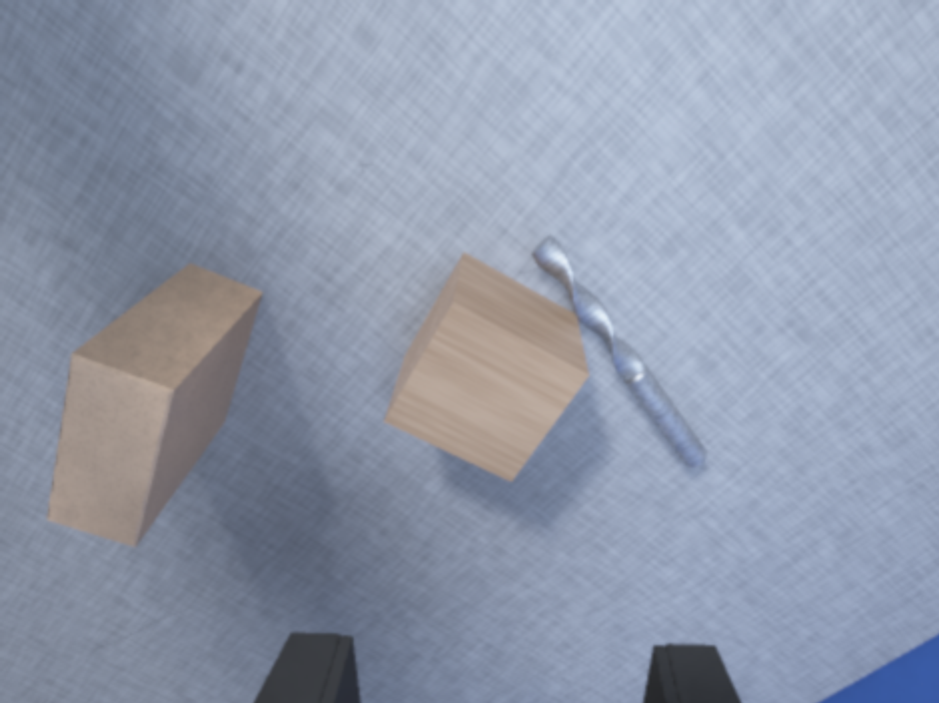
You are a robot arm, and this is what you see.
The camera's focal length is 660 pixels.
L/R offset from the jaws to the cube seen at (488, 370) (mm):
7 to the left
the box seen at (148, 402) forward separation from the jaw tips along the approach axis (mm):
72
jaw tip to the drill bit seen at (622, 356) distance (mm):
147
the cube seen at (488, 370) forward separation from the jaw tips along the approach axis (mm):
100
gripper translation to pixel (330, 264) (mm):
66 to the left, 33 up, 147 forward
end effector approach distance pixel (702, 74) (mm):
148
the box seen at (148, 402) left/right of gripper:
left
